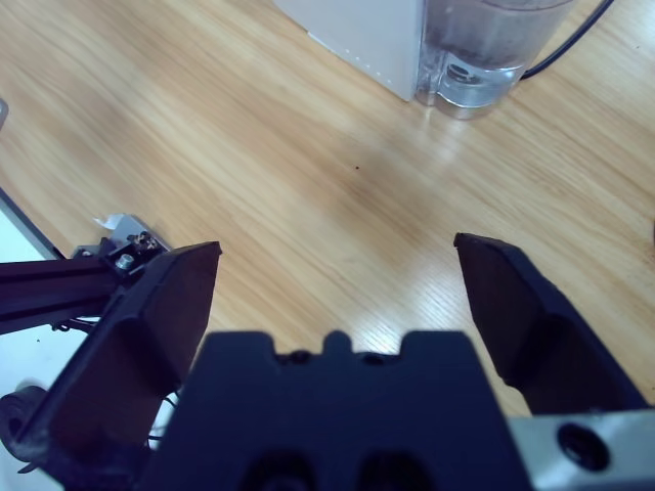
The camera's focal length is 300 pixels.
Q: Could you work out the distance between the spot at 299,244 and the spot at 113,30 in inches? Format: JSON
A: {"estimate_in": 13.6}
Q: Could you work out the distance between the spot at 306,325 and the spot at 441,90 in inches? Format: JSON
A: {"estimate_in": 9.8}
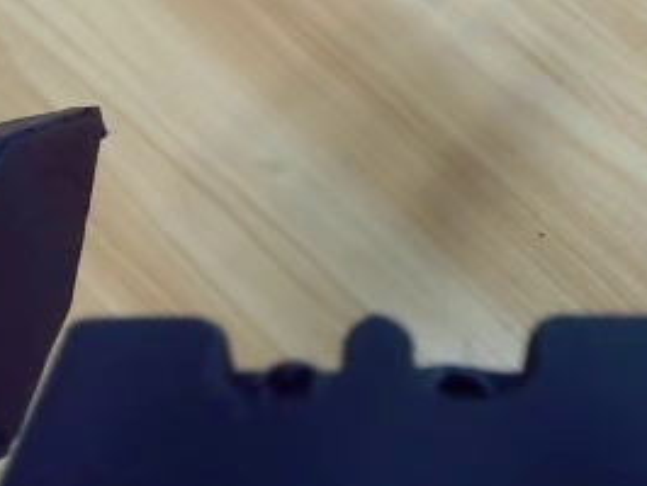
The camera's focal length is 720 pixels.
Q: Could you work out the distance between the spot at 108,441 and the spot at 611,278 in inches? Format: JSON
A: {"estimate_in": 11.6}
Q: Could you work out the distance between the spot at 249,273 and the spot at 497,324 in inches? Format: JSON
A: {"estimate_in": 4.3}
